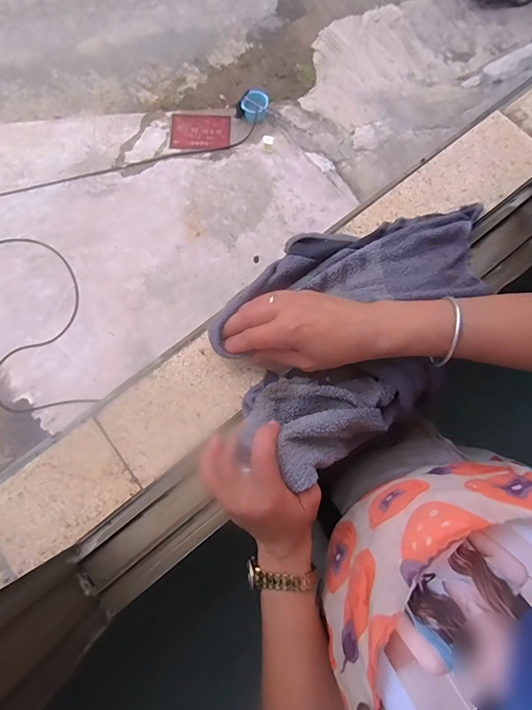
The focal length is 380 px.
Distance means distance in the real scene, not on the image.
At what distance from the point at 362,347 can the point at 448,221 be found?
0.679 feet

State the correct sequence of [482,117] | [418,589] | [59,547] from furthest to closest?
[482,117], [59,547], [418,589]

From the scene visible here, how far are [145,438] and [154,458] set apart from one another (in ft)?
0.077

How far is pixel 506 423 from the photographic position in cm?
151.7

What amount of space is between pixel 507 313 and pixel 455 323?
0.194 feet

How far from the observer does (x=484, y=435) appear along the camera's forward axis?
155.6 centimetres

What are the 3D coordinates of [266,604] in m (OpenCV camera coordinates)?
(0.001, 0.231, 0.348)

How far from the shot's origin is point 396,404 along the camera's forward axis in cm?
39.3

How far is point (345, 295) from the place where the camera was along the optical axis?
1.325 ft

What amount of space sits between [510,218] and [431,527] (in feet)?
1.222

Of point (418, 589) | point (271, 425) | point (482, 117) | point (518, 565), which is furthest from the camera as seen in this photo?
point (482, 117)

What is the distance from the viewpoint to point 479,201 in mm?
441

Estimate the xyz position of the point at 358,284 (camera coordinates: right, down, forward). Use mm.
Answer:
(101, -76, 410)

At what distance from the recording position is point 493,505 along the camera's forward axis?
242 millimetres

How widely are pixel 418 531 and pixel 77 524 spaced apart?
320 millimetres

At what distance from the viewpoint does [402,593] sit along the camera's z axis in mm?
235

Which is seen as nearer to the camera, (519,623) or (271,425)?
(519,623)

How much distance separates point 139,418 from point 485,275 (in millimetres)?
410

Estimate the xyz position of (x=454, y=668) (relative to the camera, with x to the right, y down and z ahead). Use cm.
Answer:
(10.0, 16.6, 19.9)

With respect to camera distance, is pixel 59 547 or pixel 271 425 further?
pixel 59 547

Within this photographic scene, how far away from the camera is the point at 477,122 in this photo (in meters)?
0.473

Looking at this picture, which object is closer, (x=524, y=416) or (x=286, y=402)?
(x=286, y=402)

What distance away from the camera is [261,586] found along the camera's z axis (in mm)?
350
